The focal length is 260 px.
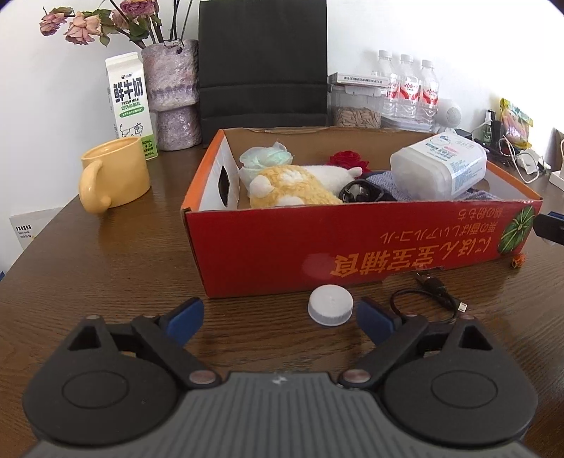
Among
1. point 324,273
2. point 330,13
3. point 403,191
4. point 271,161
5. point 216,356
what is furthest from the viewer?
point 330,13

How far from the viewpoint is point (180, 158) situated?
0.468m

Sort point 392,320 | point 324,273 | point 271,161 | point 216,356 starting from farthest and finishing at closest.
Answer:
point 271,161 → point 324,273 → point 216,356 → point 392,320

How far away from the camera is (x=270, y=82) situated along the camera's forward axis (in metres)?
0.452

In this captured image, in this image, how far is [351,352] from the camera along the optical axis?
14.3cm

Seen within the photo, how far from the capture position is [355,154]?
1.053 ft

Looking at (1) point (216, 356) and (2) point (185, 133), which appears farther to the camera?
(2) point (185, 133)

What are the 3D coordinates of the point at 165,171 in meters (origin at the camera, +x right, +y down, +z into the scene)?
(-0.195, -0.108, 0.408)

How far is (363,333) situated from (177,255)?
0.166 m

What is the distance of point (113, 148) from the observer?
0.329 meters

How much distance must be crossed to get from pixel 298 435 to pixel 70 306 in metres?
0.221

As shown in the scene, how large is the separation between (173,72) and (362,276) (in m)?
0.496

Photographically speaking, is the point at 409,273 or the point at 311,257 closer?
the point at 311,257

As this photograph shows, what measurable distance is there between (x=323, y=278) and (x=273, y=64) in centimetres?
44.3

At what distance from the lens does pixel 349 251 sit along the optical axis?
0.534ft

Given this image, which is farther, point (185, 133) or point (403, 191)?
point (185, 133)

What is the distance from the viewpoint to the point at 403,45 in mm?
486

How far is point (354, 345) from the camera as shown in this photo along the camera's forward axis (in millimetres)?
147

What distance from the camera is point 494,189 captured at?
0.778 feet

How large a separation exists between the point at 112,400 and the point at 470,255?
250 mm

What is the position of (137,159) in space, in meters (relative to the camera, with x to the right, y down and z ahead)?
(-0.193, -0.103, 0.307)

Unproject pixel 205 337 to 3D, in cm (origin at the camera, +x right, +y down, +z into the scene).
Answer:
(-4.8, 6.5, 15.3)

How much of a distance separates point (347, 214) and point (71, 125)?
0.806 m
